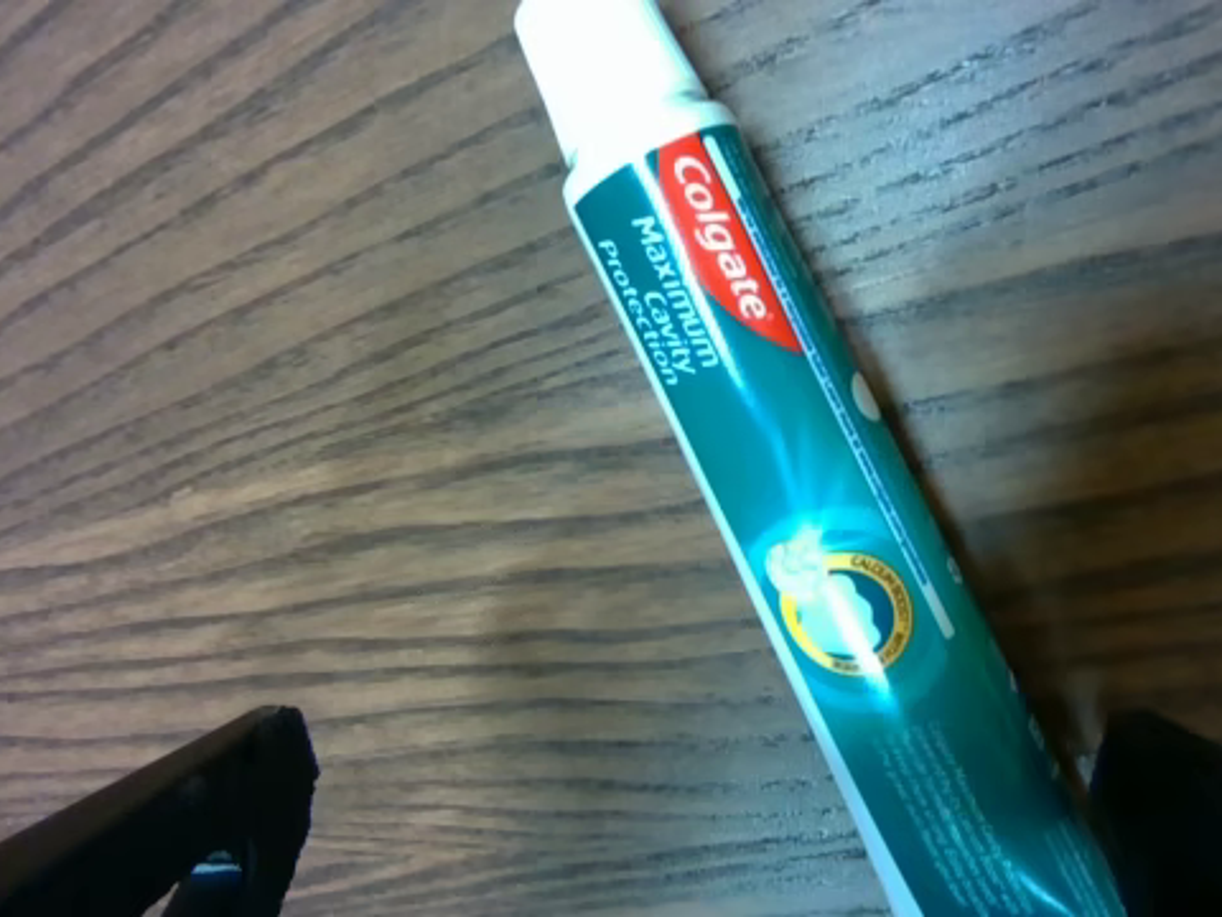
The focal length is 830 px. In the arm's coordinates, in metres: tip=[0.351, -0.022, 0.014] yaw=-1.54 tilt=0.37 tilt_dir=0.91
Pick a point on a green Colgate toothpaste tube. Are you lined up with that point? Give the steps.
Green Colgate toothpaste tube: at (981, 844)
Where the gripper would land: (739, 670)
Gap right in the picture: about 0.033 m
Gap up in the picture: about -0.010 m
Picture right, in the arm's axes = (cos(yaw), sin(yaw)) = (cos(-1.54), sin(-1.54)) = (0.031, -1.000)
Picture up, in the arm's axes = (-sin(yaw), cos(yaw)) = (1.000, 0.031)
Move = gap right * picture right + gap up * picture up = 0.033 * (0.031, -1.000) + (-0.010) * (1.000, 0.031) = (-0.009, -0.033) m
Goal = tip + move = (0.351, -0.022) + (-0.009, -0.033) = (0.342, -0.055) m
Distance to move = sqrt((-0.009)^2 + (-0.033)^2) = 0.034 m
Lined up (within 0.02 m)? 0.034 >= 0.02, so no
